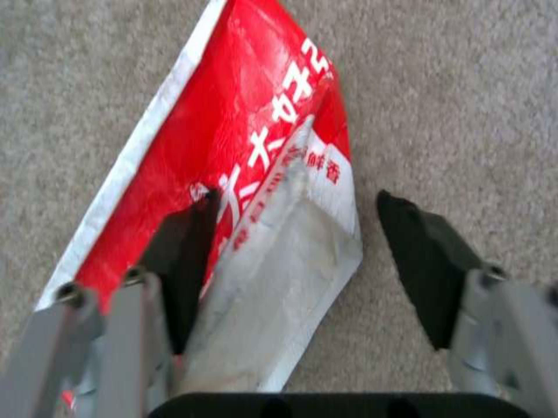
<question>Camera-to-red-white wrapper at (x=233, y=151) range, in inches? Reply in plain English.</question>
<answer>It's roughly 5.0 in from the lens.</answer>
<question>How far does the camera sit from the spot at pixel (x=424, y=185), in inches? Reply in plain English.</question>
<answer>4.8 in.</answer>
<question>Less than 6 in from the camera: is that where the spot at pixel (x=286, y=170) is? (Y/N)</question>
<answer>Y</answer>
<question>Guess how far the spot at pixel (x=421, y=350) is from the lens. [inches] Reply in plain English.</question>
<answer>It's roughly 4.7 in from the lens.</answer>
